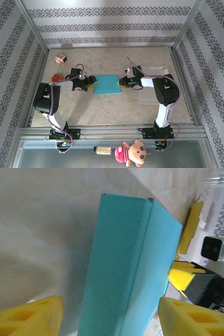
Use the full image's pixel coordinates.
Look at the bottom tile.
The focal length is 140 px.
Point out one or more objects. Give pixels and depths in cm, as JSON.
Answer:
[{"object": "paper box", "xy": [129, 273], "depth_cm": 7.4}]

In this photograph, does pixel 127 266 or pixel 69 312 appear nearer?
pixel 127 266

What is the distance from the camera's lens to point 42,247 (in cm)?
9.1

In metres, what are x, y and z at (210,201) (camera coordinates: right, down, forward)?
(0.415, -0.213, 0.559)

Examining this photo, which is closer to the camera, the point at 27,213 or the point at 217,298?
the point at 27,213

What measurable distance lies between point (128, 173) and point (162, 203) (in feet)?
0.331

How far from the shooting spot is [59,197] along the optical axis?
0.298 ft

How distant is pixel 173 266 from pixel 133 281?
20.5 centimetres

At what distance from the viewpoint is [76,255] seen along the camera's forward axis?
11.4 cm

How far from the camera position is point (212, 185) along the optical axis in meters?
0.507

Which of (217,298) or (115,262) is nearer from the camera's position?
(115,262)

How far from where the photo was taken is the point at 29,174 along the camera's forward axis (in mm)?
75

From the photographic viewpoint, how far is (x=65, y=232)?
101 mm

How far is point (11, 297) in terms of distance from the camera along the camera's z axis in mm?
84

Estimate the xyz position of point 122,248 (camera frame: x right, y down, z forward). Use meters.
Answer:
(0.007, -0.003, 0.073)

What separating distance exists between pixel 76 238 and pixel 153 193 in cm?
13.3

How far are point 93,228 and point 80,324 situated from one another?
0.248ft

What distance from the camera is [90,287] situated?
8.5 centimetres
